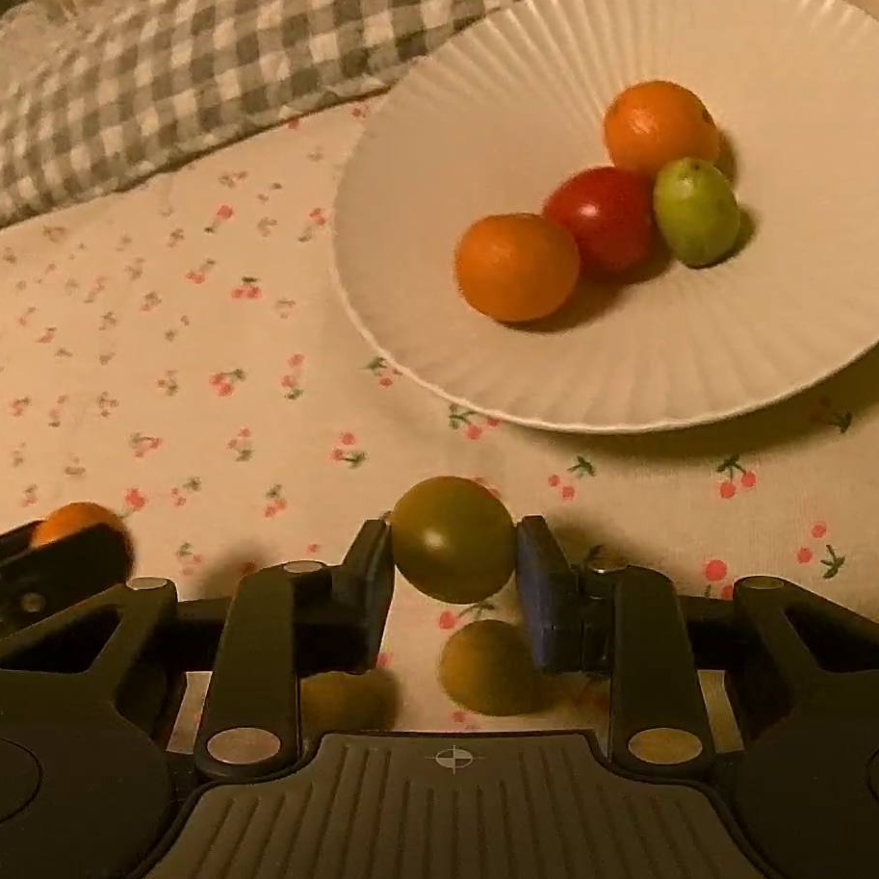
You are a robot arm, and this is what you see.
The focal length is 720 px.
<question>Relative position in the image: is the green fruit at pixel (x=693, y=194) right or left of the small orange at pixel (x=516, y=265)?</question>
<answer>right</answer>
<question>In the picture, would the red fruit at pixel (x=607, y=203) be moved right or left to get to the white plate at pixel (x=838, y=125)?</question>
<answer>right</answer>
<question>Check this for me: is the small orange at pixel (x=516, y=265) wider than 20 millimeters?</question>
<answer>yes</answer>
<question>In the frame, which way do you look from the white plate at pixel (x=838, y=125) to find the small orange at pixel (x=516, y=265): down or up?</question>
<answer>down</answer>
